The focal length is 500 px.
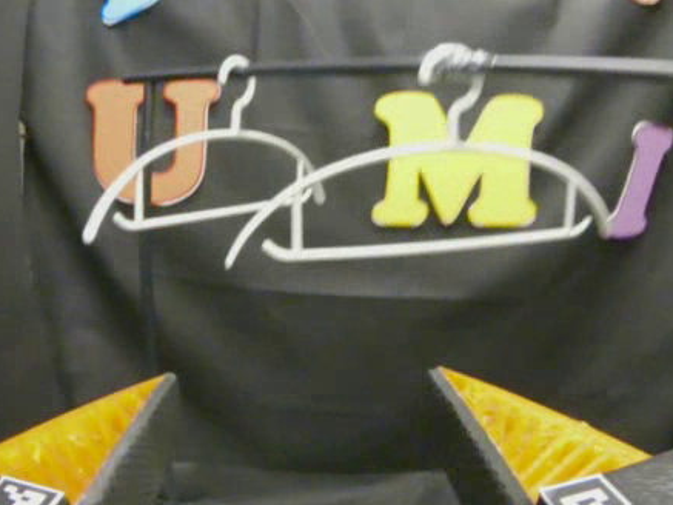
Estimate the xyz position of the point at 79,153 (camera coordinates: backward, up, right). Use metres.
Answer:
(-0.951, 0.224, -0.555)

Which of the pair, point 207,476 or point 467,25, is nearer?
point 467,25

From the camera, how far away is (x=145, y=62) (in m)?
0.904

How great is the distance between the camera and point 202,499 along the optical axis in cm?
119.5

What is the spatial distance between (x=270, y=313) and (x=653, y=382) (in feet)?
2.968

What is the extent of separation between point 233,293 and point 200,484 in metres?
0.676

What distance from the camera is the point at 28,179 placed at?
954 mm

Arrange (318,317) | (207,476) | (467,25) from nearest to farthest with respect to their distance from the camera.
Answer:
(467,25) → (318,317) → (207,476)

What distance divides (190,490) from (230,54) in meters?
1.245

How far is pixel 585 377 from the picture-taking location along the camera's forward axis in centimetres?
98.9

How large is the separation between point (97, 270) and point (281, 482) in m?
0.759

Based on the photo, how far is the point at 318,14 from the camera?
0.853m

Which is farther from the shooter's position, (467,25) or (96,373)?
(96,373)

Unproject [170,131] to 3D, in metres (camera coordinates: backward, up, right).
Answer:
(-0.920, 0.264, -0.331)

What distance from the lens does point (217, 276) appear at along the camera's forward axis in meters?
0.982

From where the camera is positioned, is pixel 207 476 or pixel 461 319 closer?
pixel 461 319

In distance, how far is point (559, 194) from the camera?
892 mm

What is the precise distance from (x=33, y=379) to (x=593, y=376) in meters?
1.256

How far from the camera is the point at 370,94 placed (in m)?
0.876

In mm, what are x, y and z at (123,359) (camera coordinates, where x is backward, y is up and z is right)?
(-1099, -309, -500)

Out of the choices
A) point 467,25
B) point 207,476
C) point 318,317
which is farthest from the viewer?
point 207,476

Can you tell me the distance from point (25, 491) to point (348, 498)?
4.216 feet

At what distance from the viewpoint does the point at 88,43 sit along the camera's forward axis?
2.894 ft
